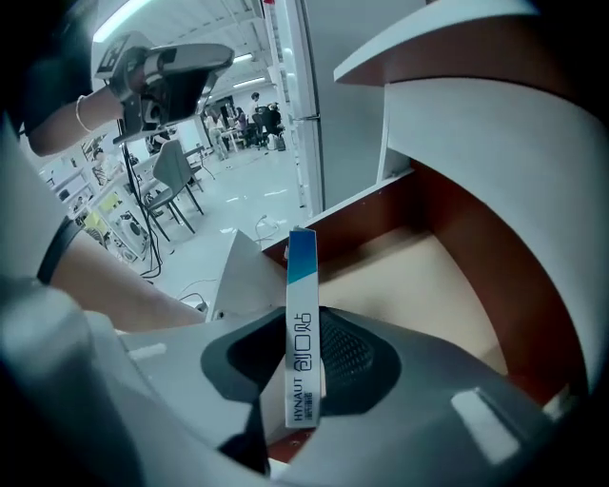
Input: How far off is the small blue-and-white box located at (x=302, y=322) from whoever took this picture? In millimeters, please. No need to be exact.
Output: Roughly 91 millimeters.
Input: From where this photo was taken, how far away is the spot at (x=394, y=124)? In millimeters, please. No need to be exact.
Output: Roughly 118 millimeters.
Input: If you measured straight from the small blue-and-white box located at (x=302, y=322) to the spot at (x=320, y=119) with a ruler, what would you get? In millimeters, please. No need to be exact.
Output: Roughly 549 millimeters.
Input: Is the separation between the spot at (x=300, y=139) and the camera under 210 millimeters? Answer yes or no.
Output: No.
Input: Of the spot at (x=273, y=134) and the spot at (x=229, y=211), which sits deeper in the scene?
Output: The spot at (x=273, y=134).
Input: Is the spot at (x=320, y=119) or the spot at (x=195, y=213) the nearer one?
Output: The spot at (x=320, y=119).
Input: Let me know the depth of the spot at (x=284, y=271). In millimeters, please. No need to be exact.
Output: Roughly 279 millimeters.
